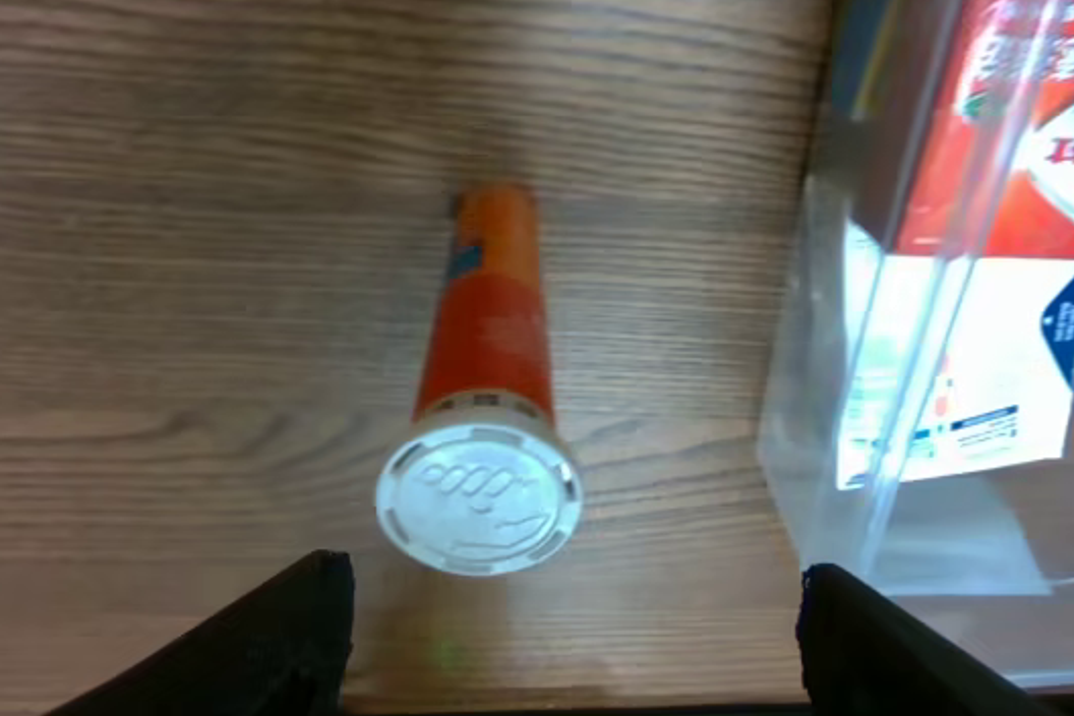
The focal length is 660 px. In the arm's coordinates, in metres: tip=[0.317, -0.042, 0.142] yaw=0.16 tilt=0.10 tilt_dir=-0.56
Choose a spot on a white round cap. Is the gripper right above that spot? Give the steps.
White round cap: pixel (479, 485)
Going straight down, the gripper lands at: (561, 506)
Gap right in the picture ≈ -0.013 m
Gap up in the picture ≈ 0.006 m
Picture right, in the arm's axes = (cos(yaw), sin(yaw)) = (cos(0.16), sin(0.16)) = (0.987, 0.159)
Picture up, in the arm's axes = (-sin(yaw), cos(yaw)) = (-0.159, 0.987)
Move = gap right × picture right + gap up × picture up = -0.013 × (0.987, 0.159) + 0.006 × (-0.159, 0.987) = (-0.014, 0.004) m
Target = tip + move = (0.317, -0.042) + (-0.014, 0.004) = (0.303, -0.038) m
Length of the move = √((-0.014)² + 0.004²) = 0.015 m
Lined up (within 0.02 m)? 0.015 < 0.02, so yes
